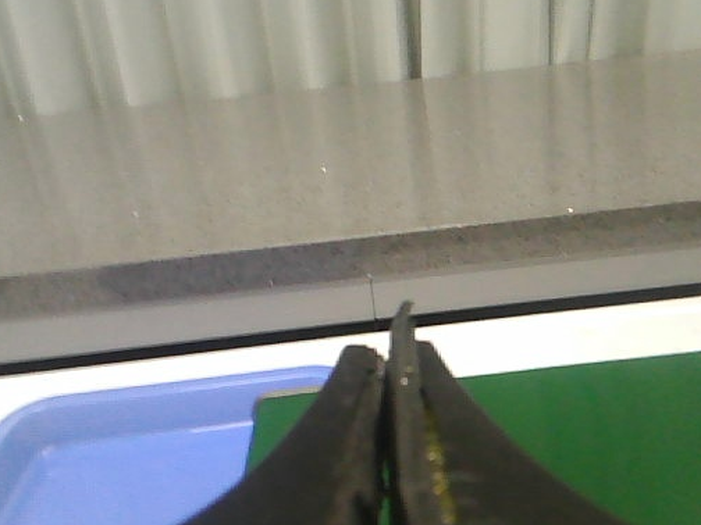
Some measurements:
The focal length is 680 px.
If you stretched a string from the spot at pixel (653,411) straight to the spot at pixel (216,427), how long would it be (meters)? Estimated: 0.30 metres.
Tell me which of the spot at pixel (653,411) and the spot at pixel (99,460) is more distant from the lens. The spot at pixel (99,460) is farther.
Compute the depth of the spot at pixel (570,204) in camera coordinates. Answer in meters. 0.59 metres from the camera.
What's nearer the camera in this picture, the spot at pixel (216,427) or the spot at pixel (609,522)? The spot at pixel (609,522) is nearer the lens.
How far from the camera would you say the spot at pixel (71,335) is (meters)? It's roughly 0.62 metres from the lens.
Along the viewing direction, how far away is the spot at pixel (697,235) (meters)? About 0.58 metres.
